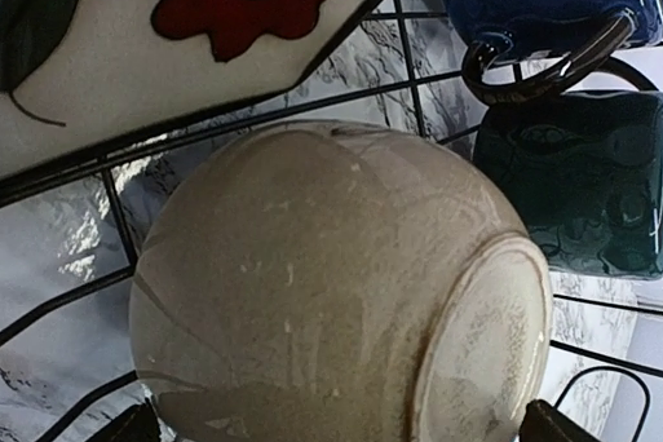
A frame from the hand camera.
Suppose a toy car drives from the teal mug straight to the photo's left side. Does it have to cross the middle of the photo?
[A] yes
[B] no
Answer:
A
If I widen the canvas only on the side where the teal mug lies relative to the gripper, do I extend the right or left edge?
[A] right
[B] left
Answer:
A
